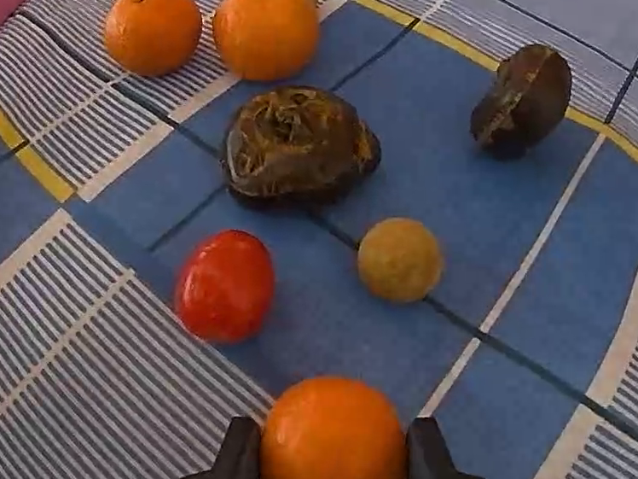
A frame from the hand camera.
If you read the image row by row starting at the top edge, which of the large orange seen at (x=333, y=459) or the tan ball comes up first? the tan ball
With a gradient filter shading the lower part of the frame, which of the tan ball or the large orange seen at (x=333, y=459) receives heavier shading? the large orange
